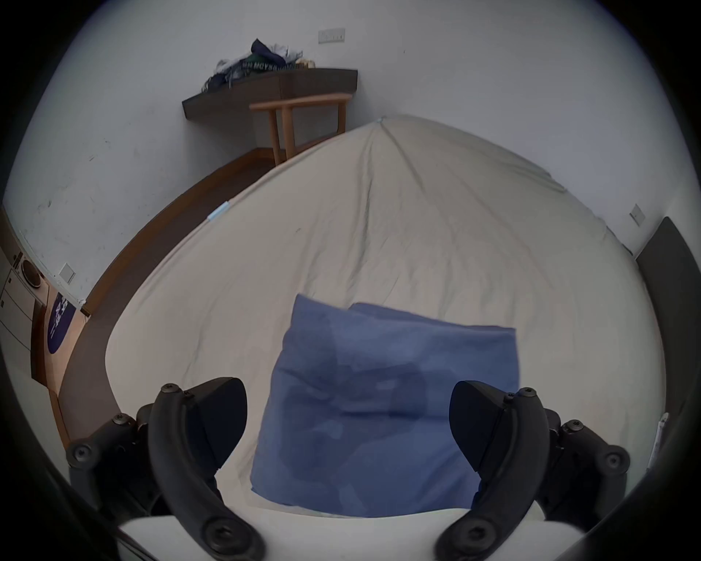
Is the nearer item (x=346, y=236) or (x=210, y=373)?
(x=210, y=373)

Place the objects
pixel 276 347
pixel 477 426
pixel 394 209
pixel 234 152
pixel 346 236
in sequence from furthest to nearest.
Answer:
pixel 234 152
pixel 394 209
pixel 346 236
pixel 276 347
pixel 477 426

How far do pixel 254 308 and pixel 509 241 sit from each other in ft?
1.448

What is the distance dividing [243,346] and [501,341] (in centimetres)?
30.1

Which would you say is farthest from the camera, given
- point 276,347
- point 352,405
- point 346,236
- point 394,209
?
point 394,209

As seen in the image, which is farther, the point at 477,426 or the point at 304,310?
the point at 304,310

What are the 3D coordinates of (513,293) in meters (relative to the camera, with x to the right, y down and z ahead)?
(0.248, 0.018, 0.254)

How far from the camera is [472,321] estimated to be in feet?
0.749

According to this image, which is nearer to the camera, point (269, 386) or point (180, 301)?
point (269, 386)

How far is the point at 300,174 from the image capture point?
1.310 ft

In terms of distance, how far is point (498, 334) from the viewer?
0.696 ft

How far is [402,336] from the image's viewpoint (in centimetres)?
20.0

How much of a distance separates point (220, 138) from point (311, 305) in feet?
5.605

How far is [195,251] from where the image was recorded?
0.267 meters

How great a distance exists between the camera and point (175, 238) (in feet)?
3.267

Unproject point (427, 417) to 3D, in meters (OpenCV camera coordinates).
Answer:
(0.072, 0.128, 0.160)

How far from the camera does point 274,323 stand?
212 mm

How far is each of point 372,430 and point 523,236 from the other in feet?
1.489

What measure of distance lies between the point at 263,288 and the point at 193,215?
1.380m

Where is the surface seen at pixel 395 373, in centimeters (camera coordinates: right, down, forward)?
(4.2, 8.7, 18.3)

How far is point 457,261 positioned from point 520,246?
0.184 m

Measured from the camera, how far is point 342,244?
0.283 metres

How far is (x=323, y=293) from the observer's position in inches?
9.29
